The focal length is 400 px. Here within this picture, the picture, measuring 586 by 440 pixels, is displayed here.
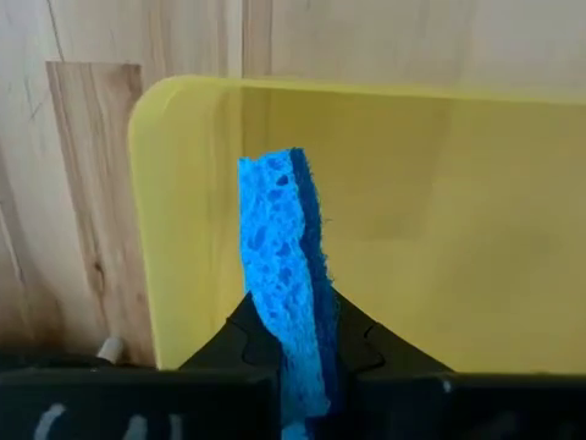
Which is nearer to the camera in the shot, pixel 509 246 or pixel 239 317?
pixel 239 317

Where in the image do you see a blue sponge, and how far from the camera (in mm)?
(282,269), 74 mm

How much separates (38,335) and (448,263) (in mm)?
240

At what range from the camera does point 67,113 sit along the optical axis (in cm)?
17.2

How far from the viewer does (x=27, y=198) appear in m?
0.19

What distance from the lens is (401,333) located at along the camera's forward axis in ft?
0.72

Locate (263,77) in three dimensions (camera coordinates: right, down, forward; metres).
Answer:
(-0.013, -0.060, 0.165)

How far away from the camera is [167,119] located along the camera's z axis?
0.17m

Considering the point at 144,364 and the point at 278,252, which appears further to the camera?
the point at 144,364

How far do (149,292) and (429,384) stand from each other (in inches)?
7.61

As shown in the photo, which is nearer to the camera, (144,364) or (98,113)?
(98,113)

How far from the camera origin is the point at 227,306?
0.704 feet

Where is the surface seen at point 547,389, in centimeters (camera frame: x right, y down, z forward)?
(2.3, 1.5, 3.7)

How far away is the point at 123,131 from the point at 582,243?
219 mm

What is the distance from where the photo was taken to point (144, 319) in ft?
0.73

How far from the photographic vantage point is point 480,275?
0.20 m

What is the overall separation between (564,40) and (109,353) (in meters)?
0.27

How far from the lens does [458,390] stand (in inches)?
1.43
